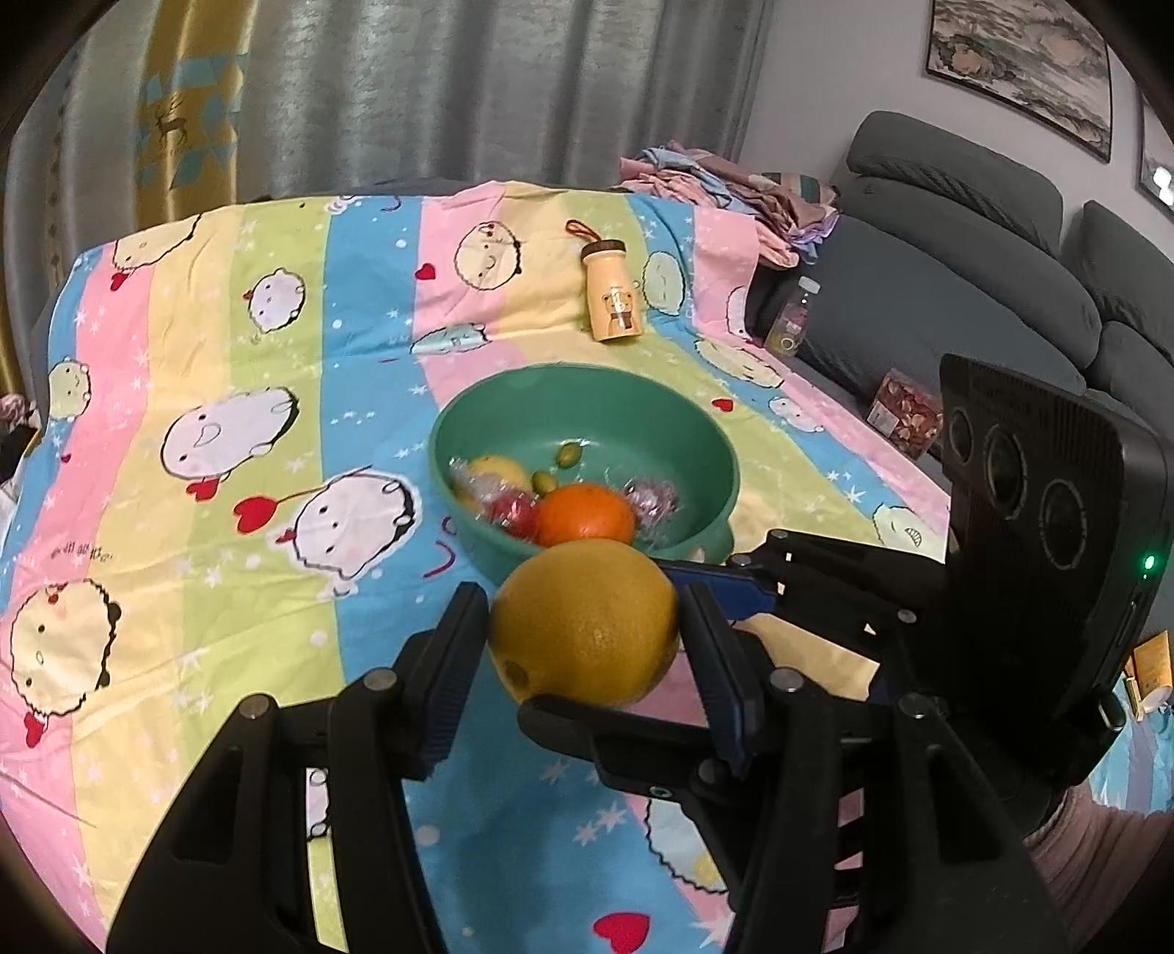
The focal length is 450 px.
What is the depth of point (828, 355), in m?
0.731
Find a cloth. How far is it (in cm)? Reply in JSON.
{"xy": [792, 210], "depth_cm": 66.3}
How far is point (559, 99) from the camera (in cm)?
79.1
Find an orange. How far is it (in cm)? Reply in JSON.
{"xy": [577, 511], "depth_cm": 28.0}
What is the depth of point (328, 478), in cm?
32.9
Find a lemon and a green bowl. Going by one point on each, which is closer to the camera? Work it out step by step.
Lemon: pixel (585, 621), depth ≈ 10.2 cm
Green bowl: pixel (633, 428), depth ≈ 38.4 cm
Compare the depths: 10.2 < 38.4
Closer to the camera: lemon
